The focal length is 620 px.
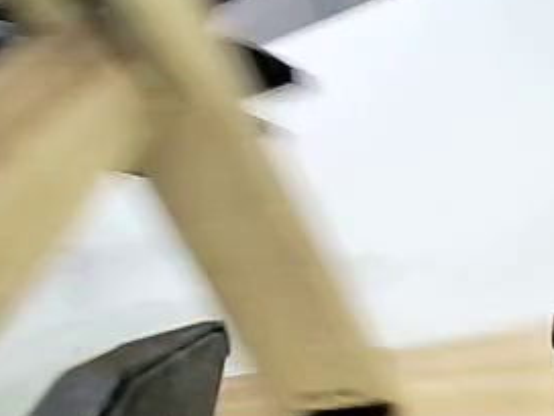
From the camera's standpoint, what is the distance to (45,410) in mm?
72

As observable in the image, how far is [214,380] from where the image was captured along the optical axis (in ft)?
0.320

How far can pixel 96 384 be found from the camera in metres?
0.075

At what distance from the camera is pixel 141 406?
0.075 m
